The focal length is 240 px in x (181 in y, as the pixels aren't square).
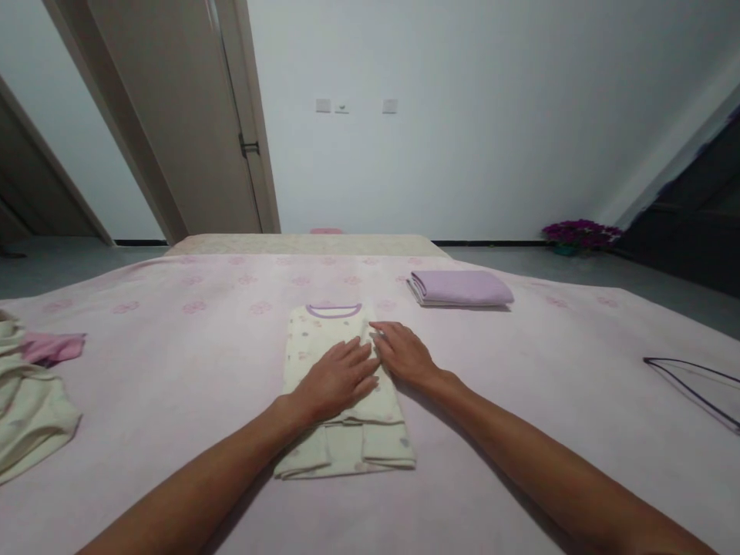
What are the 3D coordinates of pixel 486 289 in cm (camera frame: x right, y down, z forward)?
(27.2, 3.9, 60.4)

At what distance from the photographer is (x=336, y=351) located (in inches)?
15.70

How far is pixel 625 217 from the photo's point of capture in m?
2.156

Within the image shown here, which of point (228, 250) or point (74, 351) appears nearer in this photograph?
point (74, 351)

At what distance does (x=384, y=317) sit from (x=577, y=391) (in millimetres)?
341

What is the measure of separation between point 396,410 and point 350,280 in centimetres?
42.6

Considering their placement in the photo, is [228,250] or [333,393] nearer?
[333,393]

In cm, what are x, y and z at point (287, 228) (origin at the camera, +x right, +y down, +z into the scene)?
(-64.6, -50.8, 181.6)

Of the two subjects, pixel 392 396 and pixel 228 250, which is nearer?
pixel 392 396

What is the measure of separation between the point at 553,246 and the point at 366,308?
2482 millimetres

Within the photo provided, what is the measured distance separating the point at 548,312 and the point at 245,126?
202.2 centimetres

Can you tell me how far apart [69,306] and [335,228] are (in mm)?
1407

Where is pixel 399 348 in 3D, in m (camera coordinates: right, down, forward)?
(0.043, 0.147, 0.384)

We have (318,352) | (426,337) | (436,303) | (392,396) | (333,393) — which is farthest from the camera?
(436,303)

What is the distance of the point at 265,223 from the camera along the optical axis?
6.294 ft

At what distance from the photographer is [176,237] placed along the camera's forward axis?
178.5 cm

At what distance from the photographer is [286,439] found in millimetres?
268

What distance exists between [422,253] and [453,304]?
14.70 inches

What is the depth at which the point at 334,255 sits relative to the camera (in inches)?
32.84

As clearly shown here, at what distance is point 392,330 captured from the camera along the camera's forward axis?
1.346 ft

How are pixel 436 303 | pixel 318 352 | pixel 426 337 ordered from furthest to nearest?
pixel 436 303, pixel 426 337, pixel 318 352

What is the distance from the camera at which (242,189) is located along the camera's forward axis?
177.7cm

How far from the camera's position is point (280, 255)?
800 millimetres
